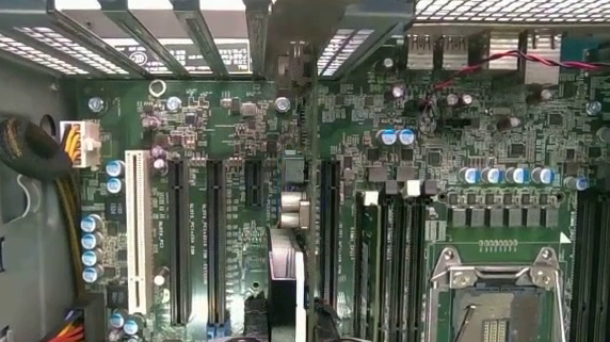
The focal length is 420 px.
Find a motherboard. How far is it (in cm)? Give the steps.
Location: (443, 205)
Edge pixels: (82, 197), (574, 235)
Size in the image = √((574 − 82)² + (235 − 197)²) = 493 px
Actual size ≈ 27.5 cm
Depth = focal length × actual size / size in the image = 420 × 27.5 / 493 = 23.4 cm
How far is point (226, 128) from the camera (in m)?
0.23
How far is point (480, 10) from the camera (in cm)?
17.3
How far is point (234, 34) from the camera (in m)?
0.14
